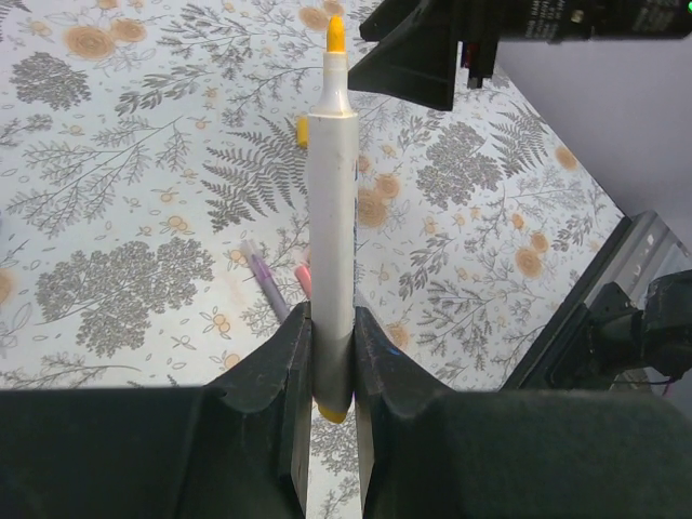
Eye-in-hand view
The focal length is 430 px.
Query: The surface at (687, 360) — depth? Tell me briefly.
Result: The camera sees the surface at (687, 360) at a depth of 40.6cm.
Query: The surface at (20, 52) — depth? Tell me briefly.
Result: The camera sees the surface at (20, 52) at a depth of 37.2cm.
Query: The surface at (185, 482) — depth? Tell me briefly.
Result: The camera sees the surface at (185, 482) at a depth of 3.2cm.
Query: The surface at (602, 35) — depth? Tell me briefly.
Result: The camera sees the surface at (602, 35) at a depth of 24.7cm.
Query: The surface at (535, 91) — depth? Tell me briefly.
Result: The camera sees the surface at (535, 91) at a depth of 67.0cm.
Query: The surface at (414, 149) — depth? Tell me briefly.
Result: The camera sees the surface at (414, 149) at a depth of 51.3cm.
